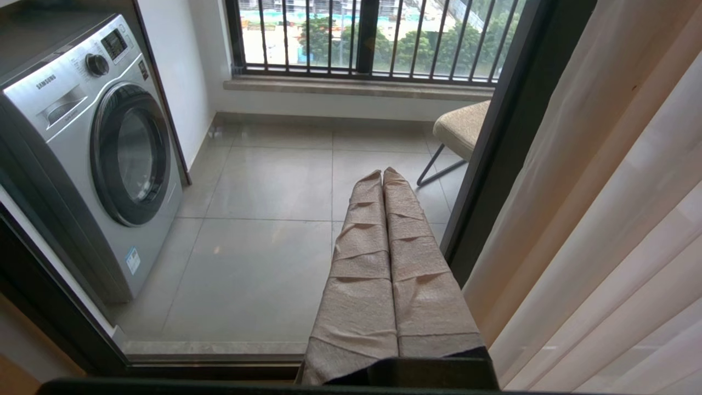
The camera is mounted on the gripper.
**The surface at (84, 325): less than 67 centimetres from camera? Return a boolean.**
False

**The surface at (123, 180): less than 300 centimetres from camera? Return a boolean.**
True

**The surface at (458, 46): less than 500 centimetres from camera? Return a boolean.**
True

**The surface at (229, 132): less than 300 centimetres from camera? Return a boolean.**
True

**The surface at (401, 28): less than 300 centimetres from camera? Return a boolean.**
True

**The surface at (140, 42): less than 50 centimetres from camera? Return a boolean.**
False

